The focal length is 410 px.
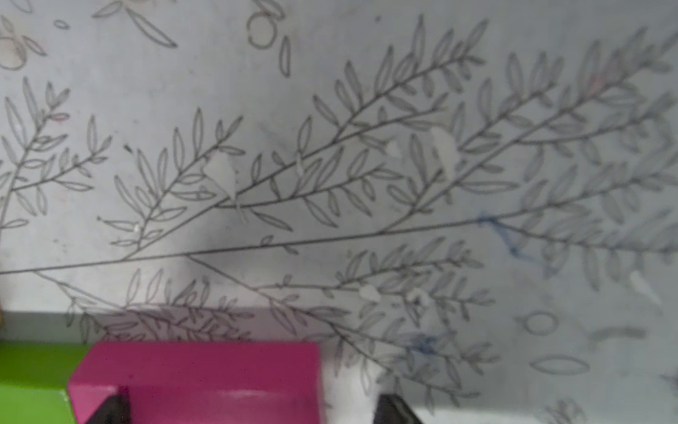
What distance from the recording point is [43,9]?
7.2cm

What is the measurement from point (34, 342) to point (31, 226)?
0.03m

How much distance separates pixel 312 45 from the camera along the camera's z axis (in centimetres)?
7.8

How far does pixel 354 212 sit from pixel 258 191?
0.02 meters

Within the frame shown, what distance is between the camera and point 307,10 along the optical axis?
0.249ft

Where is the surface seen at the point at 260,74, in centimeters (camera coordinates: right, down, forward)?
(-1.6, -2.6, 8.0)

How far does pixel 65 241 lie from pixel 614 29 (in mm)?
121

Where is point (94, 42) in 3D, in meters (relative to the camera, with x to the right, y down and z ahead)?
(-0.051, -0.033, 0.075)

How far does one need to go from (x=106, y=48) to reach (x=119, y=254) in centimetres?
4.6

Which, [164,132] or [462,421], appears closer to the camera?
[164,132]

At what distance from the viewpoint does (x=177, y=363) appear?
9.5 cm

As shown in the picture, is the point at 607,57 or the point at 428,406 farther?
the point at 428,406

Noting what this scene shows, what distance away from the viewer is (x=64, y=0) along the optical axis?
0.237 feet

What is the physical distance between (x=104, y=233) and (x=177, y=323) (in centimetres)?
2.8

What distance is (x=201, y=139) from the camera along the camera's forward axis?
3.30 inches

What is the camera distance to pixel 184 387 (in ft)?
0.29

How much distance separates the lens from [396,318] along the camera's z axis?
0.10 meters

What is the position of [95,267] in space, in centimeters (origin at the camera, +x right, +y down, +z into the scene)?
(-6.2, 1.3, 9.4)

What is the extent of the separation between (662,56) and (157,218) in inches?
3.98

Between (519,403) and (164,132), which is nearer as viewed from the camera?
(164,132)

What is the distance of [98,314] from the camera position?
0.325 feet
